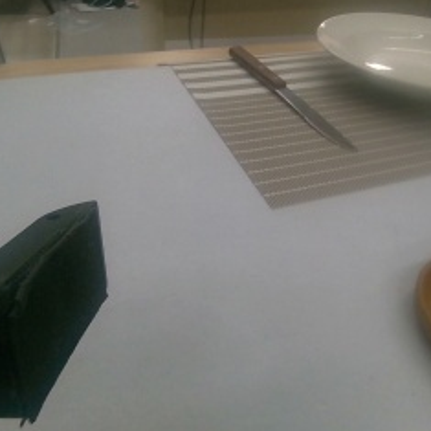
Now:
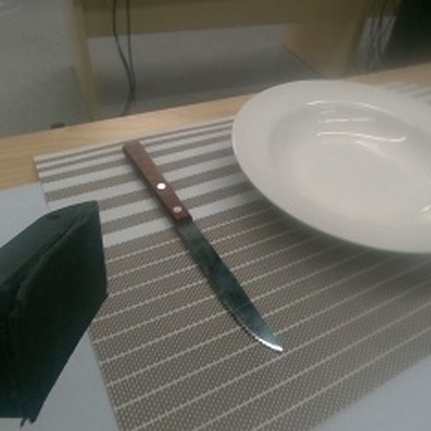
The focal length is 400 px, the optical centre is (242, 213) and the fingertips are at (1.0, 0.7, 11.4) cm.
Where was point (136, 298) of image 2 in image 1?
[247, 120]
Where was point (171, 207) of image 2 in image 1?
[271, 77]
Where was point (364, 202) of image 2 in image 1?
[422, 83]
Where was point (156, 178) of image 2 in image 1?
[257, 63]
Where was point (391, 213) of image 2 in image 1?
out of view
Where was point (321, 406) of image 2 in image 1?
[388, 177]
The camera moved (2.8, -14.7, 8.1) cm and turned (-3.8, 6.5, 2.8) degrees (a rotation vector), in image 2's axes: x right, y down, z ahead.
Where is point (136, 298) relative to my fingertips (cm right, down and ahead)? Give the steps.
In image 1: (247, 120)
Lens distortion: small
Without the rotation = (247, 120) rotated by (3.8, -6.5, -2.8) degrees = (196, 92)
Disparity in y = 92 - 298 = -206 px
Pixels from centre = 92 - 213 = -121 px
Depth = (focal length * move down - pixels from centre * move ahead) / disparity = (400 * (-14.7) - (-121) * 8.1) / (-206) = (-5880 - (-980.1)) / (-206) = -4899.9 / (-206) = 23.8 cm
Right of the camera = (x - centre x) * depth / focal length = (136 - 242) * 23.8 / 400 = -6.3 cm
Down from the camera = (y - centre y) * depth / focal length = (298 - 213) * 23.8 / 400 = 5.1 cm
From the fingertips = (right, down, depth) - fingertips = (-6.3, 5.1, 23.8) - (1.0, 0.7, 11.4) = (-7.3, 4.4, 12.4) cm
Between the fingers? no
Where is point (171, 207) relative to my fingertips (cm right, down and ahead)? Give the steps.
In image 1: (271, 77)
Lens distortion: small
Without the rotation = (271, 77) rotated by (3.8, -6.5, -2.8) degrees = (218, 47)
Disparity in y = 47 - 207 = -160 px
Pixels from centre = 47 - 213 = -166 px
Depth = (focal length * move down - pixels from centre * move ahead) / disparity = (400 * (-14.7) - (-166) * 8.1) / (-160) = (-5880 - (-1344.6)) / (-160) = -4535.4 / (-160) = 28.3 cm
Right of the camera = (x - centre x) * depth / focal length = (171 - 242) * 28.3 / 400 = -5.0 cm
Down from the camera = (y - centre y) * depth / focal length = (207 - 213) * 28.3 / 400 = -0.4 cm
From the fingertips = (right, down, depth) - fingertips = (-5.0, -0.4, 28.3) - (1.0, 0.7, 11.4) = (-6.0, -1.1, 16.9) cm
Between the fingers? no
